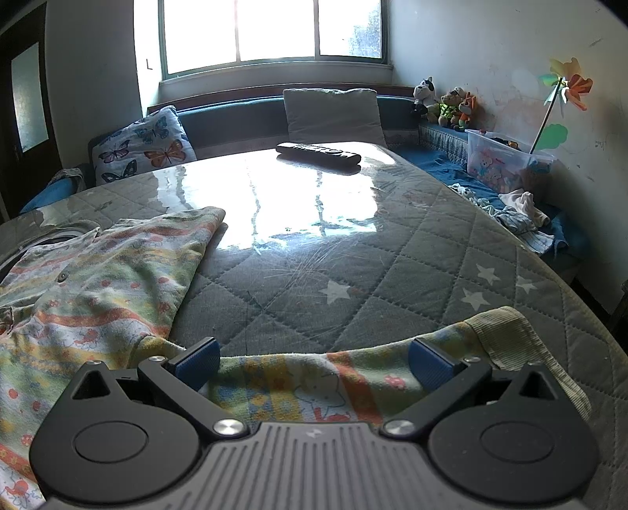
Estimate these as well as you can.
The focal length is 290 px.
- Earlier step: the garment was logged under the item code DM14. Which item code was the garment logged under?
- The garment was logged under item code DM14.
- The quilted table seen at [353, 275] — depth? Use a full sentence.
- The z-distance from the camera to the quilted table seen at [353, 275] is 218 mm.
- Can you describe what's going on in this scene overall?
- A gripper with two dark jaws is facing a grey quilted surface with a star pattern, where a colourful printed garment is spread out in front. Further back there are cushions on a blue seat beneath a bright window. On the right, soft toys, a plastic bin and a pinwheel sit near the wall.
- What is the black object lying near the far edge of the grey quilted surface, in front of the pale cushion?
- It is a remote control.
- Camera-to-remote control seen at [318, 152] range? Use a full sentence.
- Measured from the camera, the remote control seen at [318, 152] is 453 mm away.
- How distant is the remote control seen at [318, 152] from the quilted table seen at [353, 275]? Use a full sentence.
- The real-world distance between the quilted table seen at [353, 275] and the remote control seen at [318, 152] is approximately 308 mm.
- depth of point [437, 139] relative to point [390, 176], how much more
Use a full sentence.
- Along the optical axis, point [437, 139] is offset behind point [390, 176] by 1200 mm.
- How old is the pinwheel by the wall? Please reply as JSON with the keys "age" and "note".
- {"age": null, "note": "The photo can't show how old the pinwheel is."}
